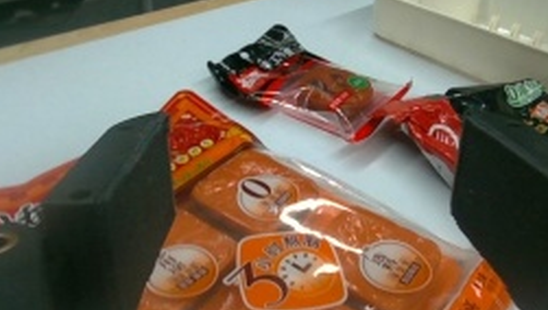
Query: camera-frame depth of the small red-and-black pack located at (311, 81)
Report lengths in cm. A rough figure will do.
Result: 38 cm
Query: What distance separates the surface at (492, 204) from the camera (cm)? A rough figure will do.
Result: 9 cm
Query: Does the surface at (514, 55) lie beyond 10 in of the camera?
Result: yes
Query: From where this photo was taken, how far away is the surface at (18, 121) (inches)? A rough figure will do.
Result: 14 in
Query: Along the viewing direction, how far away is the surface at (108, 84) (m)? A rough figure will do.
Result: 0.40 m
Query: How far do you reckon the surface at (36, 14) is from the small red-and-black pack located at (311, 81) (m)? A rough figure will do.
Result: 2.06 m
